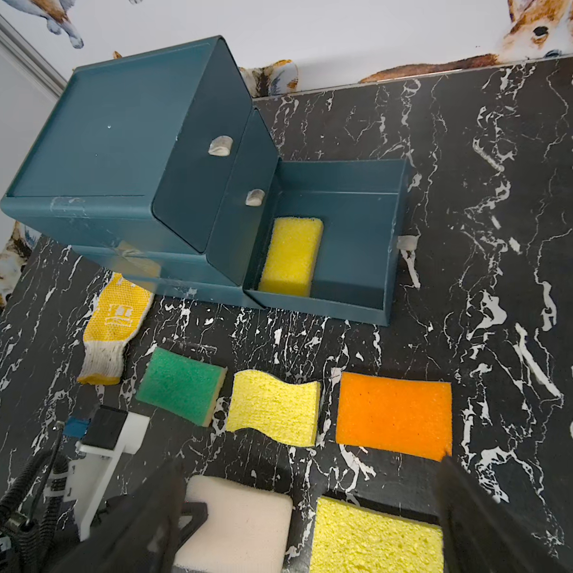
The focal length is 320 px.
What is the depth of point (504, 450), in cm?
31.1
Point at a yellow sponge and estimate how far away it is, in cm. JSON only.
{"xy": [290, 256], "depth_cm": 43.7}
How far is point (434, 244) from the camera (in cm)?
40.6
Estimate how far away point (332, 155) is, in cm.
51.1
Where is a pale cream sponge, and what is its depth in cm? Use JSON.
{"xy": [237, 521], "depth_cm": 32.4}
